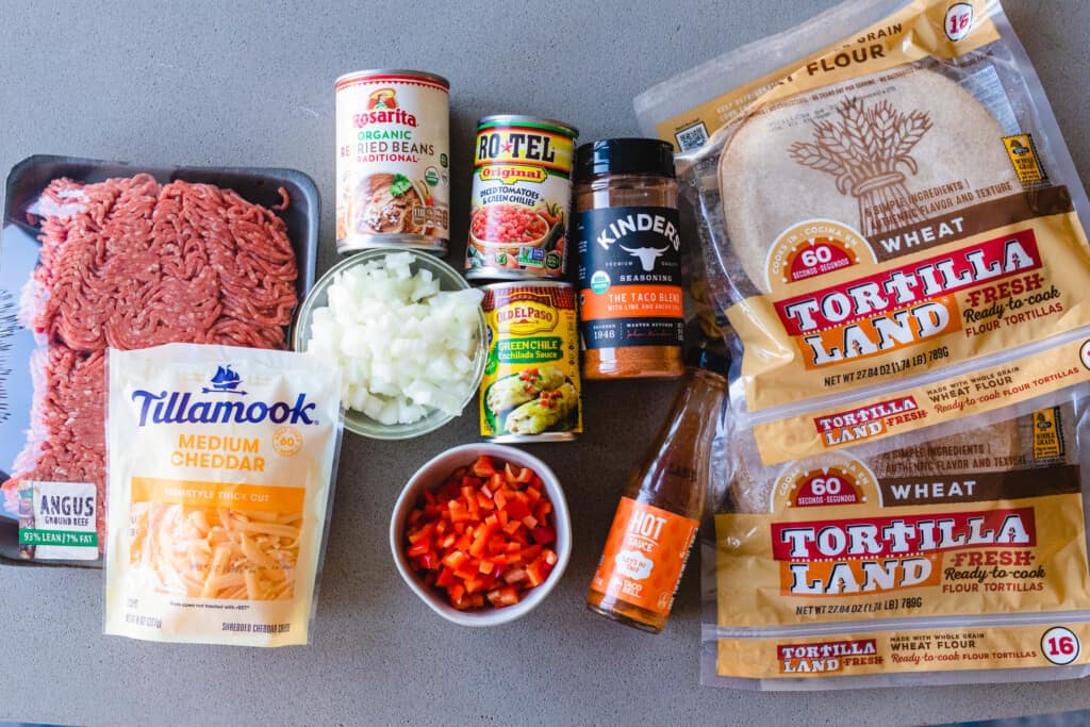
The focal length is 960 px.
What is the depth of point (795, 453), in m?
0.63
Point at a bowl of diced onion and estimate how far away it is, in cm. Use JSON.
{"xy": [397, 340], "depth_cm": 60.7}
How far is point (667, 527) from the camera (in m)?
0.61
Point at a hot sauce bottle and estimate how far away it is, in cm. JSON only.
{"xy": [663, 507], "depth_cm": 62.3}
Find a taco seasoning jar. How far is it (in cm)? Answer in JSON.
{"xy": [629, 259], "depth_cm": 61.4}
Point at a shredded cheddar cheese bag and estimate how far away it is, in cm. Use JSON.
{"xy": [218, 492], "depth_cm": 60.6}
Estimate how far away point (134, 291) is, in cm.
63.8
